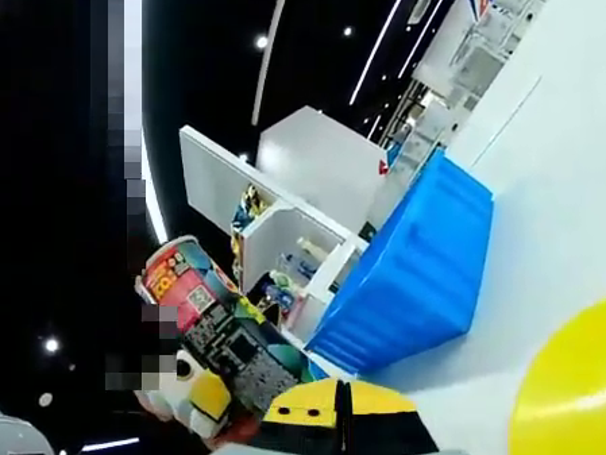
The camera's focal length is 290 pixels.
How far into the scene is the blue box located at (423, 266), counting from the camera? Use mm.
161 mm

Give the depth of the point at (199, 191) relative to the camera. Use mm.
1874 mm

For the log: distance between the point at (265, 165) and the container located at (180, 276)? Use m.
3.430 m

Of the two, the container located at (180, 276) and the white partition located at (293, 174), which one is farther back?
the white partition

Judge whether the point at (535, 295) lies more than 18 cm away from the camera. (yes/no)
no

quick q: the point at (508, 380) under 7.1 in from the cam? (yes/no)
yes

